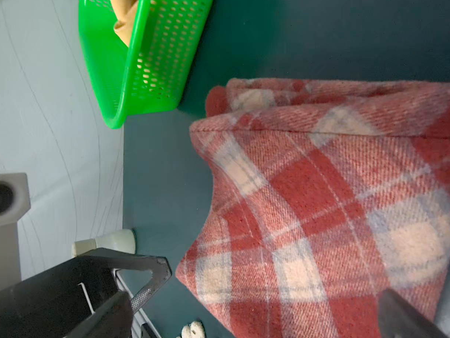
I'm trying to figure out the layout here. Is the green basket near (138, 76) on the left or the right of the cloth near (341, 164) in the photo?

left

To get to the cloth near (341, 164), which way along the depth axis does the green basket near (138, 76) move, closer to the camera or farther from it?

closer

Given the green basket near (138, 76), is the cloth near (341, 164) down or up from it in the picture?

down

